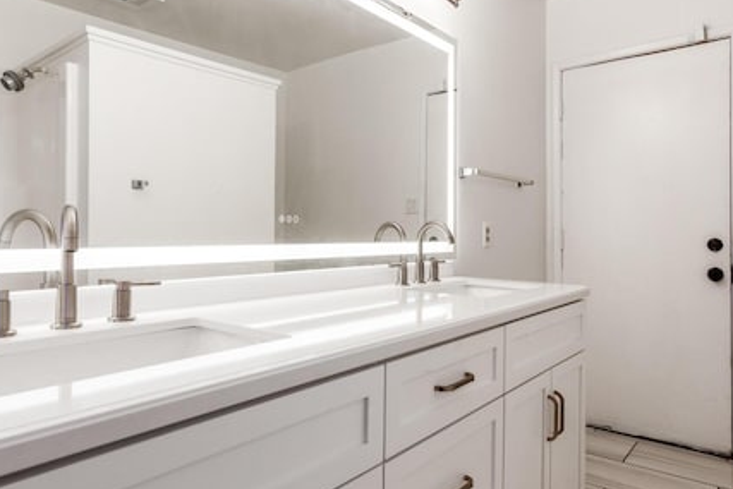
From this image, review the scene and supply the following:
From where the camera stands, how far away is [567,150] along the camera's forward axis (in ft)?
8.98

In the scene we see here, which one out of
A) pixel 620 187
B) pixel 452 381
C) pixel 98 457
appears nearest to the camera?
pixel 98 457

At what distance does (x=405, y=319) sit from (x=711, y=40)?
222cm

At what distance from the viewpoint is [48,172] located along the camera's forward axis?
106cm

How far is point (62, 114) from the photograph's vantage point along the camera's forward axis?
1.09 m

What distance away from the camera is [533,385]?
1.37 meters

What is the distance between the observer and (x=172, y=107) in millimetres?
1253

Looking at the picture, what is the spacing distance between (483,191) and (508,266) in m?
0.43

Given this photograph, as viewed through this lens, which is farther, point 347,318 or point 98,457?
point 347,318

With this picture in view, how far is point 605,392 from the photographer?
262 centimetres

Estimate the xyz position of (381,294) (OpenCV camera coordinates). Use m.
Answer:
(0.05, 0.14, 1.55)

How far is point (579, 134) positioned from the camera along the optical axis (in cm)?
269

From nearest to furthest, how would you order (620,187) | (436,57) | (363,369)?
(363,369)
(436,57)
(620,187)

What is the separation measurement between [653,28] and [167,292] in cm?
250

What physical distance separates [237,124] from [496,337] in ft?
2.79

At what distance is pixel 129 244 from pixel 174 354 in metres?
0.29

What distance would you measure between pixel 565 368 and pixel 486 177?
38.4 inches

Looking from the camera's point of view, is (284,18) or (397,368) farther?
(284,18)

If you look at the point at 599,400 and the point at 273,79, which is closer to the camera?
the point at 273,79

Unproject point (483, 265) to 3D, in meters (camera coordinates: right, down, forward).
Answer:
(0.52, 0.09, 2.29)

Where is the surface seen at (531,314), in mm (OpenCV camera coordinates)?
(431, 182, 1348)

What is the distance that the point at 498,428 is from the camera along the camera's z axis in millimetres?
1212

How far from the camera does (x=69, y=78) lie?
1093 mm
